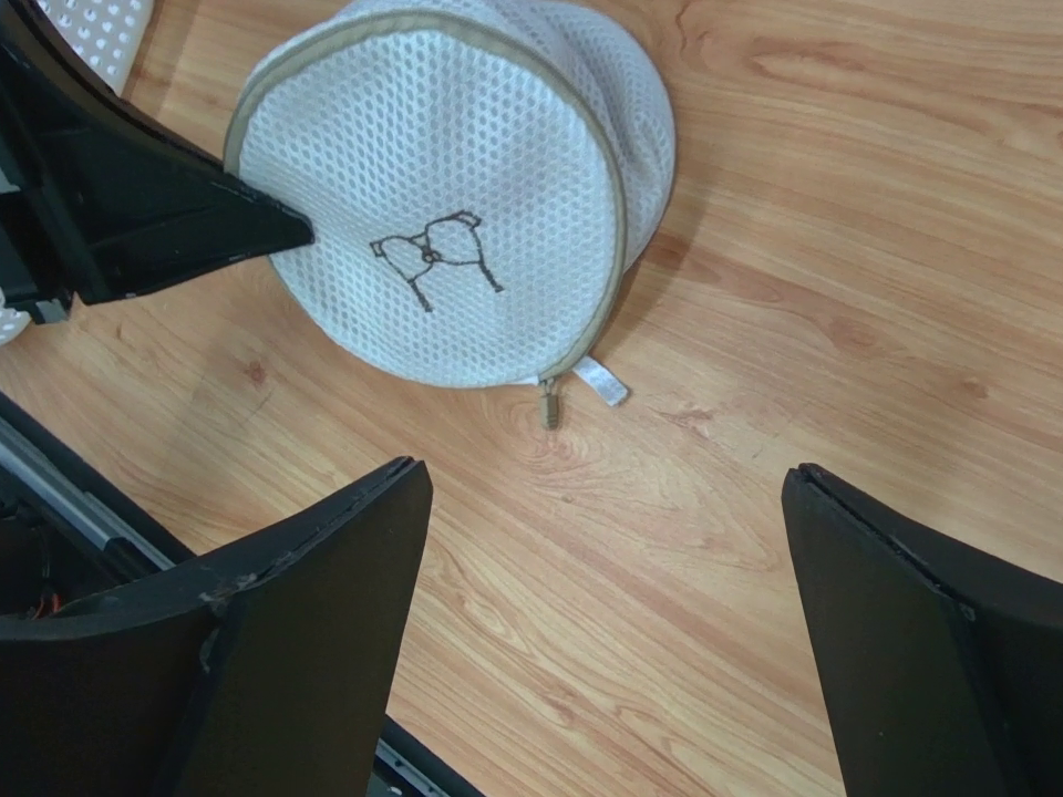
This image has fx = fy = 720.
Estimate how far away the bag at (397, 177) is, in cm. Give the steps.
Physical size ≈ 17.3 cm
Edge pixels: (224, 140), (654, 233)
Size in the image = √((654 − 224)² + (233 − 140)²) = 440 px
Depth = focal length × physical size / size in the image = 720 × 17.3 / 440 = 28.3 cm
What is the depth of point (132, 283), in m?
0.28
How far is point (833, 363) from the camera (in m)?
0.29
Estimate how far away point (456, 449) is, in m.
0.35
